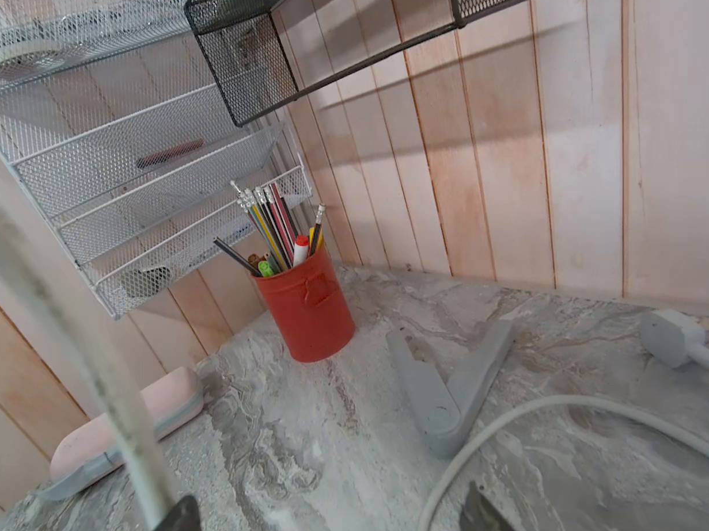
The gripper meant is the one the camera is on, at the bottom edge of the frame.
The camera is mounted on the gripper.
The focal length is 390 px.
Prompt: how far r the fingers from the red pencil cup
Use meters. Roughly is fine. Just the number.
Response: 0.34

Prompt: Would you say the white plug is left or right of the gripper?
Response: right

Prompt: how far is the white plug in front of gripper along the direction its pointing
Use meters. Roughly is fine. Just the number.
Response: 0.17

